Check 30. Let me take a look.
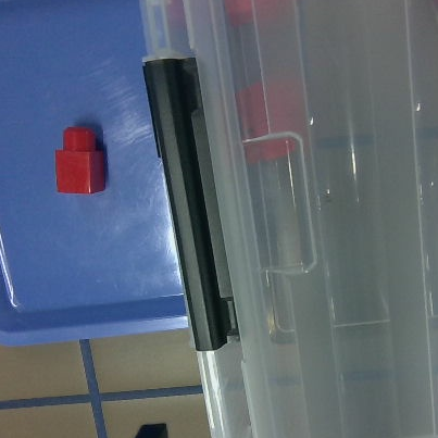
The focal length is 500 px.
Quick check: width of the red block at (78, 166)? 4.1cm.
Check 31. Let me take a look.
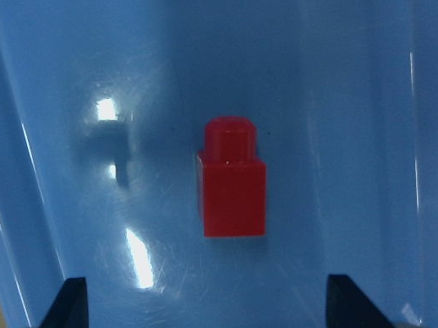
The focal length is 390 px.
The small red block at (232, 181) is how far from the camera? 19.3cm.
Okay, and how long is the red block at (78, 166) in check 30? 6.0cm.
